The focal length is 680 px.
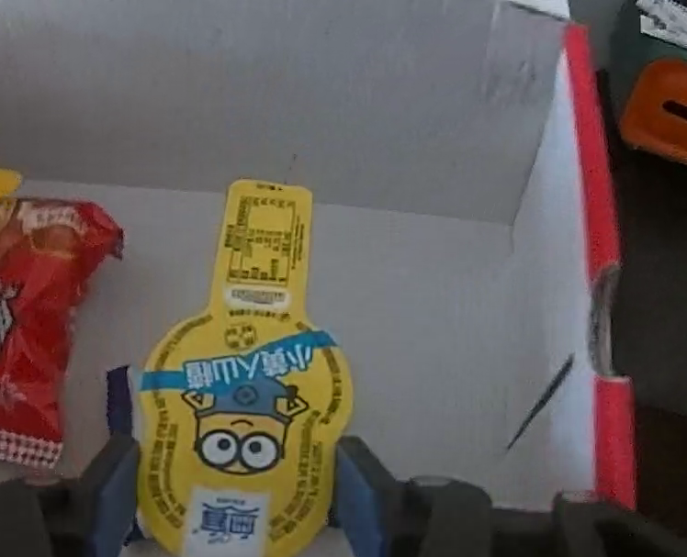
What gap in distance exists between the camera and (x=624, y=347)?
61.4 cm

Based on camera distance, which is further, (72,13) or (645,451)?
(645,451)

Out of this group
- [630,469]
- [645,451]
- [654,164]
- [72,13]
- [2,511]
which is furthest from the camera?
[645,451]

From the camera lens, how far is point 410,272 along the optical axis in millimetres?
276

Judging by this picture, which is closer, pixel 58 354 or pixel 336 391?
pixel 336 391

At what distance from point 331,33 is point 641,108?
0.541 meters

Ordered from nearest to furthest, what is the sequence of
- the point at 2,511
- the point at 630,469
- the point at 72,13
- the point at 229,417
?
1. the point at 2,511
2. the point at 630,469
3. the point at 229,417
4. the point at 72,13

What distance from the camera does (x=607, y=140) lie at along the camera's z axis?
2.361ft

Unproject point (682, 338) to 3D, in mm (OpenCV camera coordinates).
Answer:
(341, 57, 621)

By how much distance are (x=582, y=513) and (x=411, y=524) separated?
2.5 cm

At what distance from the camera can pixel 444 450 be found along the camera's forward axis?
0.239 metres

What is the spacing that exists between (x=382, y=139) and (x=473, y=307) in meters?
0.074

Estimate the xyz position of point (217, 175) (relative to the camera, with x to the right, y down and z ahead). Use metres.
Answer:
(-0.053, -0.044, 0.285)

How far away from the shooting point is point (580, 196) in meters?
0.173

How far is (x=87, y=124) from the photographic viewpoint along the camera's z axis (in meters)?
0.266

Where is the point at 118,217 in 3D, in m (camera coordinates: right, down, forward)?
(-0.098, -0.027, 0.289)

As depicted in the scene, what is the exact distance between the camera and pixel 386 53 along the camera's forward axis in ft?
0.738

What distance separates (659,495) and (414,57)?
36.95 inches

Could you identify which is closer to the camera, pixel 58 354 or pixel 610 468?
pixel 610 468

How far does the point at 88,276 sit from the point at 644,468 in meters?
0.947

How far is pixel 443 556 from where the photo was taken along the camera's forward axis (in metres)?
0.076

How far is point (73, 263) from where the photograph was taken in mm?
240

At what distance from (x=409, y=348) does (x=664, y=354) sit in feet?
1.496
